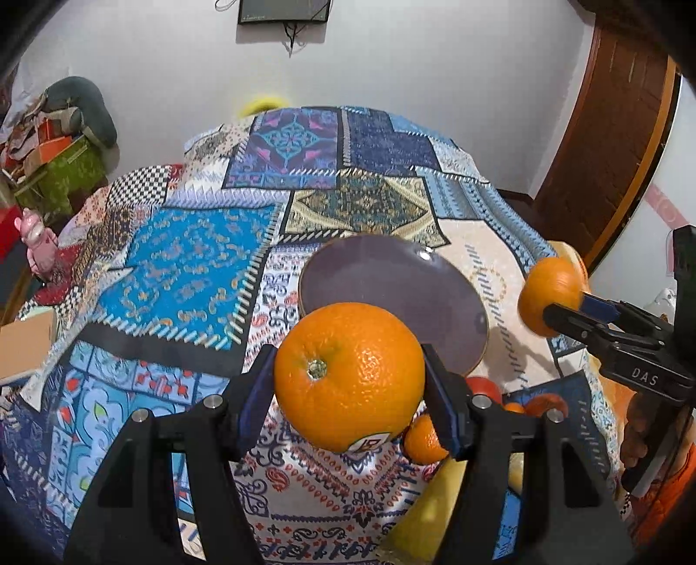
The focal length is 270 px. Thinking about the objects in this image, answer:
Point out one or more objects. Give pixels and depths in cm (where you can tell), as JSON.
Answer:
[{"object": "pink figurine", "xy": [36, 243]}, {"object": "purple plate", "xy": [383, 279], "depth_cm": 28.6}, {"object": "large orange", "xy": [349, 375], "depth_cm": 8.9}]

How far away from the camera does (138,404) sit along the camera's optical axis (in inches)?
5.76

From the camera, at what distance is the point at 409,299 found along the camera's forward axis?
27.2 cm

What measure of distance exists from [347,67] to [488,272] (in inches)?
49.24

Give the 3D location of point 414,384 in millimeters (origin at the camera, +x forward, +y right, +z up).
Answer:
(93, 25, -39)

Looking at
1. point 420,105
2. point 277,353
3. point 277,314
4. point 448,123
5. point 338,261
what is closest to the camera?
point 277,353

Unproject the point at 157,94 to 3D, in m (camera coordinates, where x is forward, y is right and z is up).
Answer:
(0.809, -0.940, 0.912)

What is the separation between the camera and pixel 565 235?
5.095ft

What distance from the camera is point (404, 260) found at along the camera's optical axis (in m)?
0.31

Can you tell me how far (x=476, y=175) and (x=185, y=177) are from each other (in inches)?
25.87

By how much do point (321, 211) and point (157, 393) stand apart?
31.5cm

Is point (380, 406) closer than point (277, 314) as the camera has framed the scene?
Yes

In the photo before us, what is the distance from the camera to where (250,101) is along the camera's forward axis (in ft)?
3.37

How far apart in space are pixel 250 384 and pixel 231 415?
16mm

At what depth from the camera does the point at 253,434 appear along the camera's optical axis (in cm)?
7.4

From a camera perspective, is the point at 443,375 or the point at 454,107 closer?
the point at 443,375

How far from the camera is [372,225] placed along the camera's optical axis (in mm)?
363

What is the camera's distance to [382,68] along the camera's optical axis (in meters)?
1.03
